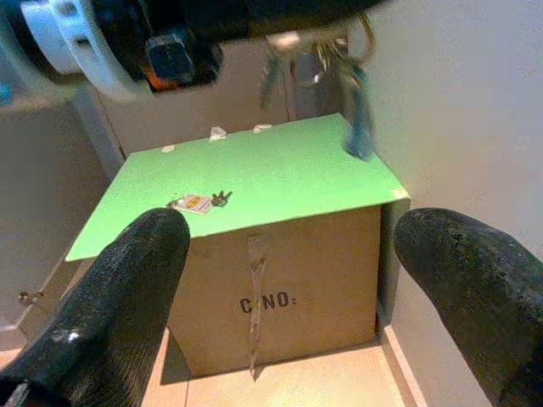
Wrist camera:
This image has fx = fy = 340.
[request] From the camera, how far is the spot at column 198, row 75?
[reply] 0.140 m
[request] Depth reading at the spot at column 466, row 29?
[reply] 0.358 m
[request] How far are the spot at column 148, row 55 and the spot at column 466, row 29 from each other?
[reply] 0.366 m
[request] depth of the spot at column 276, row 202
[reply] 0.662 m
